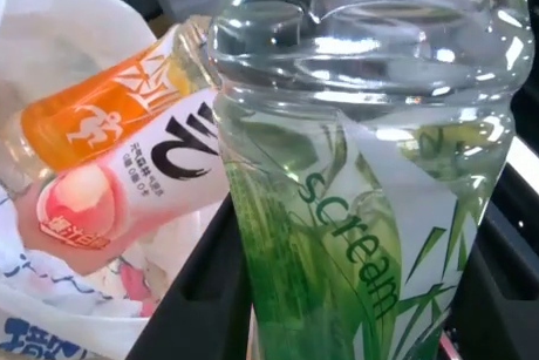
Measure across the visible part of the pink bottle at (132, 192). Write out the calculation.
True span ≈ 5.3 cm
Edge pixels: (110, 151), (153, 228)
Span in the image = √((153 - 110)² + (228 - 151)²) = 88 px
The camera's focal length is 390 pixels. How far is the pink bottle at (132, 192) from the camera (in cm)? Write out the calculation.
Depth = focal length × true span / span in the image = 390 × 5.3 / 88 = 23.5 cm
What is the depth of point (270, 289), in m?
0.091
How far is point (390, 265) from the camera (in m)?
0.082
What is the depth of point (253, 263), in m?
0.091
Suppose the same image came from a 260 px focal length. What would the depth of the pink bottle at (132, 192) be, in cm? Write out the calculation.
Depth = focal length × true span / span in the image = 260 × 5.3 / 88 = 15.7 cm
